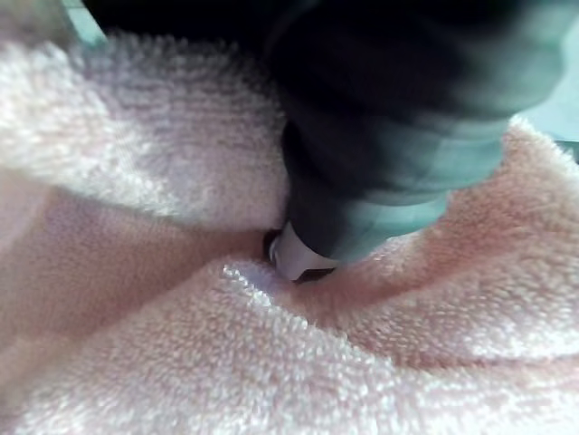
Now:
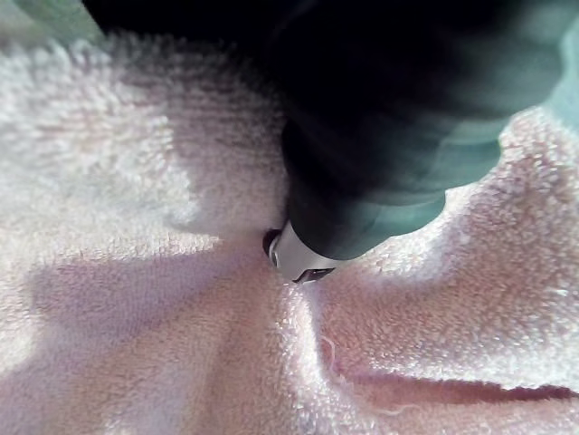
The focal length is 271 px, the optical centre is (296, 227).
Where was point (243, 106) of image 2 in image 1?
moved
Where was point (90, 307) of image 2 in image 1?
out of view
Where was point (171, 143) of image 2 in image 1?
moved
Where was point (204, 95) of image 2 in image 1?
moved
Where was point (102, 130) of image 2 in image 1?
moved
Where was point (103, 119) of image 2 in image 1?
moved
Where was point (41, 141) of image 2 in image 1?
moved
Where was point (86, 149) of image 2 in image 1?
moved
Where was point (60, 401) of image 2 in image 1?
out of view
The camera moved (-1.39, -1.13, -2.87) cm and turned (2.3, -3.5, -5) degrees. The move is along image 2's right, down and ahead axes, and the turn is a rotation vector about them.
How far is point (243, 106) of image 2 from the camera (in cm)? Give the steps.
Match in image 1: it moved, so can't triangulate
Depth ≈ 8.2 cm
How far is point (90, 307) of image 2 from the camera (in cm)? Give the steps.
Match in image 1: out of view, so can't triangulate
Depth ≈ 11.0 cm
